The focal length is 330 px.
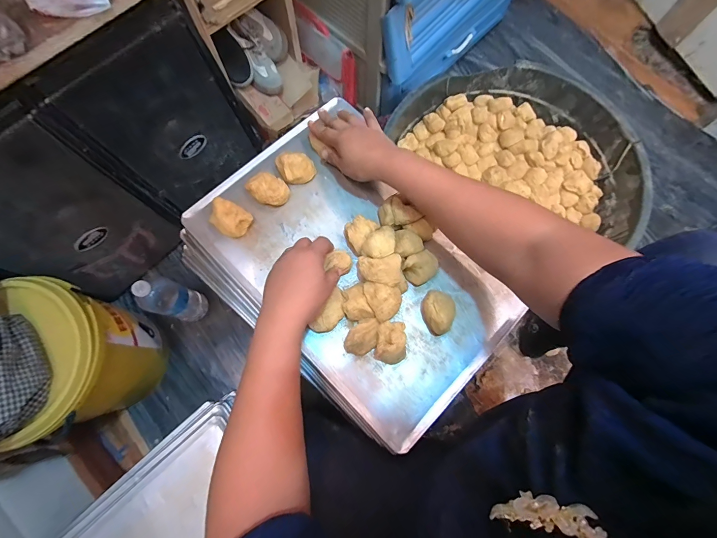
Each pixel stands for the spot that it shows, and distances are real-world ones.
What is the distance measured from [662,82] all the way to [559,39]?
0.35m

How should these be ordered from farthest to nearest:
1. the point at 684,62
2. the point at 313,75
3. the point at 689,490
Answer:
1. the point at 684,62
2. the point at 313,75
3. the point at 689,490

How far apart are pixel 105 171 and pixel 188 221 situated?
0.953 feet

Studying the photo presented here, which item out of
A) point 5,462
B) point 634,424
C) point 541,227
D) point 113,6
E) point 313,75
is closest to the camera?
point 634,424

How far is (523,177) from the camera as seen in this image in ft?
2.85

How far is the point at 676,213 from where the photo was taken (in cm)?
94.0

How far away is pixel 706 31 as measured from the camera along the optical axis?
96.5cm

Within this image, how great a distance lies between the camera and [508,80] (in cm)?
87.4

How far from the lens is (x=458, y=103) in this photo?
0.87 m

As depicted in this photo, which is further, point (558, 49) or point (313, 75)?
point (558, 49)

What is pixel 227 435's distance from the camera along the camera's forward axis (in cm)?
32.4

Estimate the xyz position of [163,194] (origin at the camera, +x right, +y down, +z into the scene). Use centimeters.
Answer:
(-44.6, -17.0, 74.5)

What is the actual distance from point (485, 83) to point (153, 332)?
1.08 m

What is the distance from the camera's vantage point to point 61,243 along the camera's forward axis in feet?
2.14

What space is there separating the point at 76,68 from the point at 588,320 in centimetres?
74.8

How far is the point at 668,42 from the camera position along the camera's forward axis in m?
1.05

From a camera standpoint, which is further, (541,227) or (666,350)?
(541,227)

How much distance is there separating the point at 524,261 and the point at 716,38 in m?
1.26

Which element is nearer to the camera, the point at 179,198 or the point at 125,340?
the point at 125,340

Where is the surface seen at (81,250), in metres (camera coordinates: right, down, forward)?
(-0.570, -0.038, 0.673)

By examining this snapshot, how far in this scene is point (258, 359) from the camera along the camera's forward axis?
330 mm

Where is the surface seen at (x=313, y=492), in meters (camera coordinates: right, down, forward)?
(-0.049, 0.241, 0.353)

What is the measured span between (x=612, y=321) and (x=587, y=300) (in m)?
0.03
